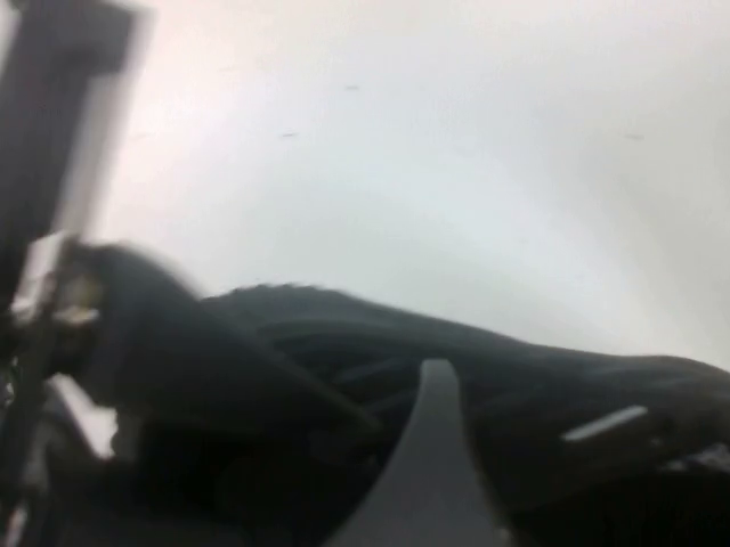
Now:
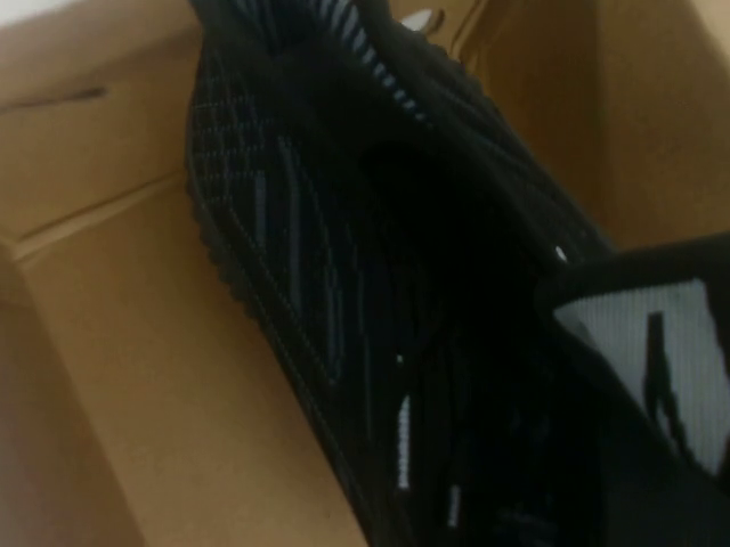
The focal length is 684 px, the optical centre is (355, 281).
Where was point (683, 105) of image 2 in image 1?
out of view
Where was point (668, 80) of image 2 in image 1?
out of view
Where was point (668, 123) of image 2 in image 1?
out of view
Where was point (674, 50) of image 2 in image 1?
out of view
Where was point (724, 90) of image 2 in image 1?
out of view
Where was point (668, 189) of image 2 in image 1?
out of view
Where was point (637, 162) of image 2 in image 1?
out of view
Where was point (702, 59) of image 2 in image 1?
out of view
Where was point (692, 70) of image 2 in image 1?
out of view
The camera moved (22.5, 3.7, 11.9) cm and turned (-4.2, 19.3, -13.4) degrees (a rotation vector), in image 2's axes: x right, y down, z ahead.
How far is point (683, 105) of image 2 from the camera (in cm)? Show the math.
In image 1: out of view, so can't triangulate
Estimated depth ≈ 20.3 cm
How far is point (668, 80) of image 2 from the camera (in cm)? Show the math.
In image 1: out of view, so can't triangulate
Estimated depth ≈ 20.3 cm
